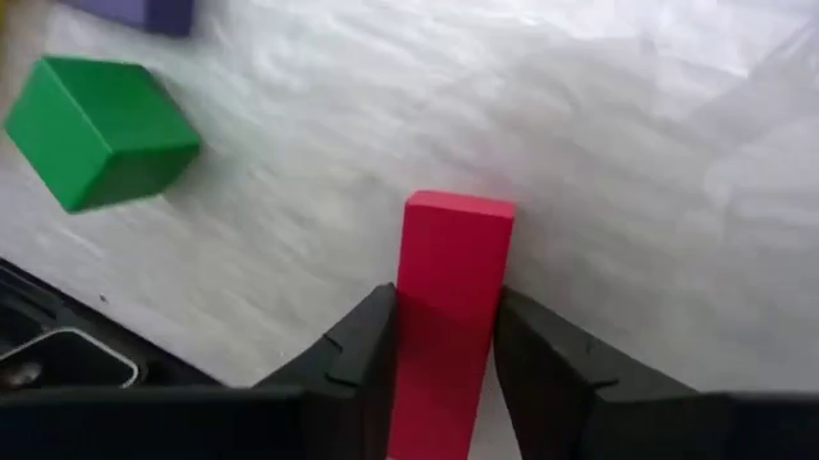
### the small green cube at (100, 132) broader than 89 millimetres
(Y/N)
N

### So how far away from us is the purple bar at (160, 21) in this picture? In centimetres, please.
10.5

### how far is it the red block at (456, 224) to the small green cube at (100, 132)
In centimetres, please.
8.5

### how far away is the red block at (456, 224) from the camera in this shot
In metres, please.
0.089

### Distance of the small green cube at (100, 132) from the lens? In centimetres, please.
9.7

